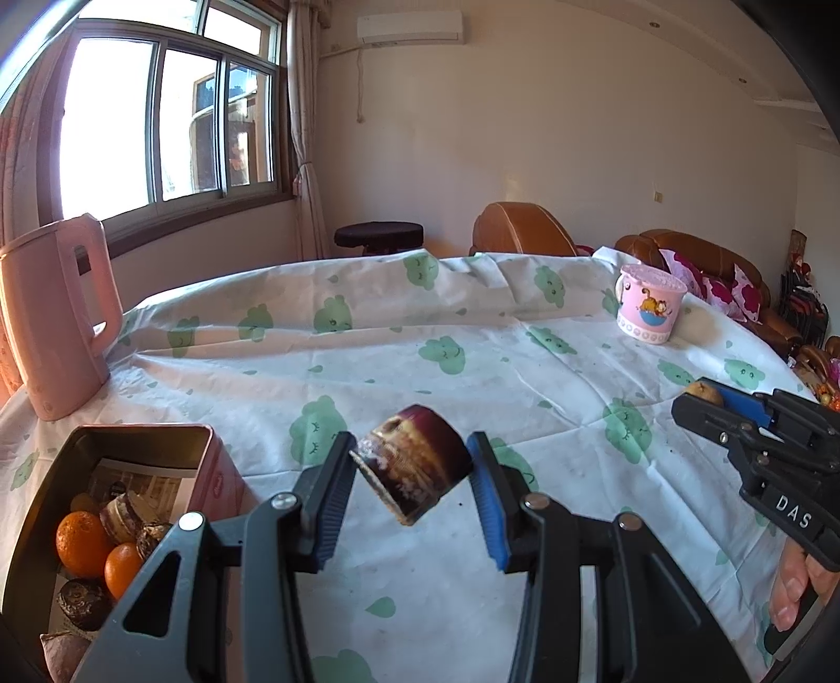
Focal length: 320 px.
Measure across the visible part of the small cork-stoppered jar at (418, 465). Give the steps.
True size ≈ 3.0 cm
Edges: (383, 422), (442, 495)
Size in the image = √((442 - 383)² + (495 - 422)²) = 94 px
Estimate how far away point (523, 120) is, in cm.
177.9
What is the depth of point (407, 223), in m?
2.144
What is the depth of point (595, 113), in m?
1.608
